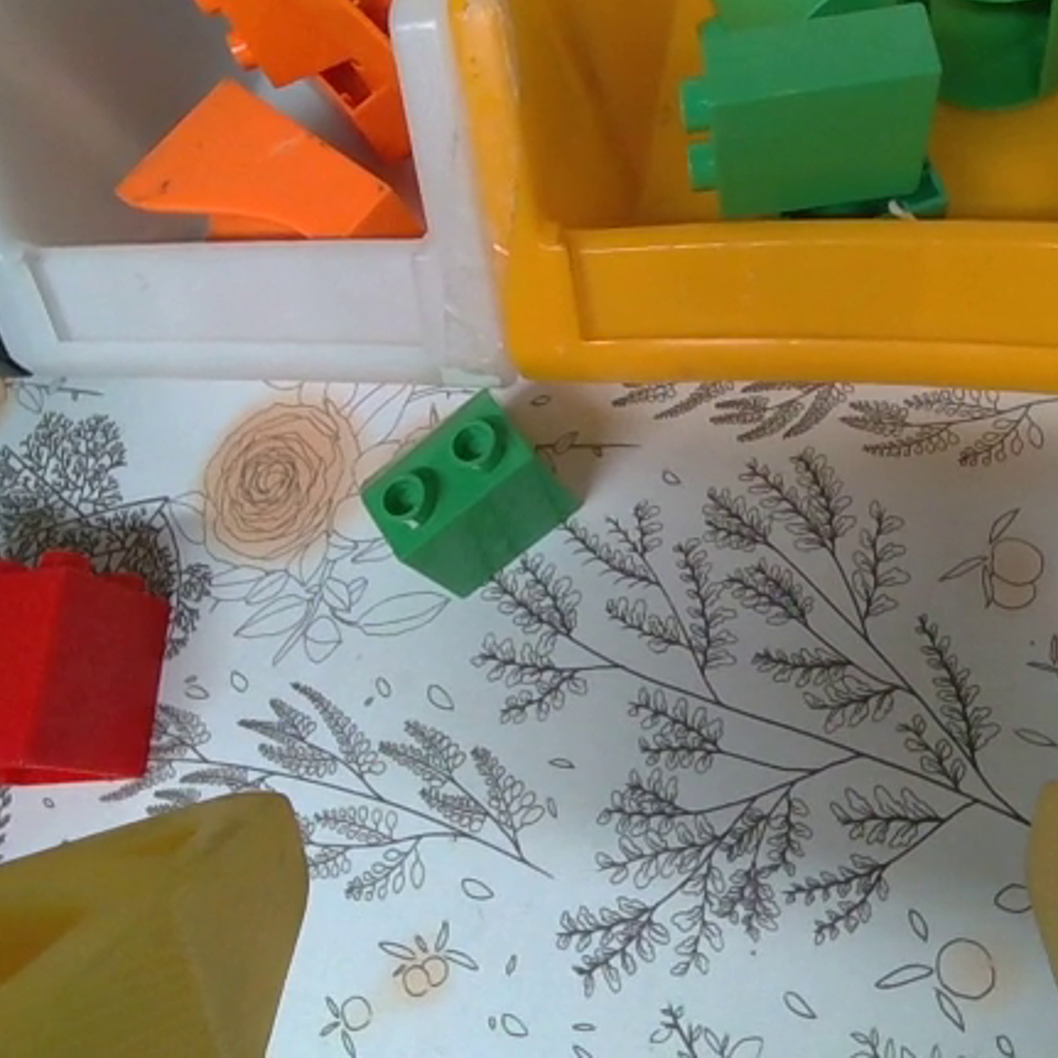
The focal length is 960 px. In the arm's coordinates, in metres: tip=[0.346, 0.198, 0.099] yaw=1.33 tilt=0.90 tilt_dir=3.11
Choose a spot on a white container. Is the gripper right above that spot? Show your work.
White container: pixel (207, 285)
Where the gripper would land: (782, 865)
Error right in the picture ≈ -0.103 m
Error up in the picture ≈ 0.110 m
Picture right, in the arm's axes = (cos(yaw), sin(yaw)) = (cos(1.33), sin(1.33)) = (0.238, 0.971)
Picture up, in the arm's axes = (-sin(yaw), cos(yaw)) = (-0.971, 0.238)
Move = error right × picture right + error up × picture up = -0.103 × (0.238, 0.971) + 0.110 × (-0.971, 0.238) = (-0.131, -0.074) m
Target = tip + move = (0.346, 0.198) + (-0.131, -0.074) = (0.215, 0.124) m
Length of the move = √((-0.131)² + (-0.074)²) = 0.150 m
Lined up (within 0.02 m)? 0.150 ≥ 0.02, so no
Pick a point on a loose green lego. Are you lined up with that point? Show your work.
Loose green lego: pixel (470, 489)
Where the gripper would land: (782, 865)
Error right in the picture ≈ -0.050 m
Error up in the picture ≈ 0.064 m
Picture right, in the arm's axes = (cos(yaw), sin(yaw)) = (cos(1.33), sin(1.33)) = (0.238, 0.971)
Picture up, in the arm's axes = (-sin(yaw), cos(yaw)) = (-0.971, 0.238)
Move = error right × picture right + error up × picture up = -0.050 × (0.238, 0.971) + 0.064 × (-0.971, 0.238) = (-0.074, -0.033) m
Target = tip + move = (0.346, 0.198) + (-0.074, -0.033) = (0.272, 0.165) m
Length of the move = √((-0.074)² + (-0.033)²) = 0.081 m
Lined up (within 0.02 m)? 0.081 ≥ 0.02, so no
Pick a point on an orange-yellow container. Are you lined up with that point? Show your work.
Orange-yellow container: pixel (845, 285)
Where the gripper would land: (782, 865)
Error right in the picture ≈ 0.022 m
Error up in the picture ≈ 0.089 m
Picture right, in the arm's axes = (cos(yaw), sin(yaw)) = (cos(1.33), sin(1.33)) = (0.238, 0.971)
Picture up, in the arm's axes = (-sin(yaw), cos(yaw)) = (-0.971, 0.238)
Move = error right × picture right + error up × picture up = 0.022 × (0.238, 0.971) + 0.089 × (-0.971, 0.238) = (-0.081, 0.043) m
Target = tip + move = (0.346, 0.198) + (-0.081, 0.043) = (0.265, 0.241) m
Length of the move = √((-0.081)² + 0.043²) = 0.092 m
Lined up (within 0.02 m)? 0.092 ≥ 0.02, so no
